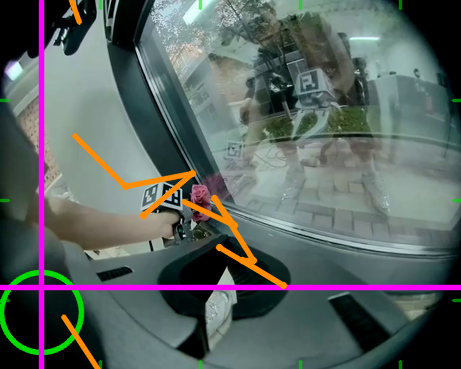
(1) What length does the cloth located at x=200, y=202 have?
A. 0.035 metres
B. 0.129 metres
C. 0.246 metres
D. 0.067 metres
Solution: B.
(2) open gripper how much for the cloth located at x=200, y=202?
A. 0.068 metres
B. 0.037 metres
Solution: A.
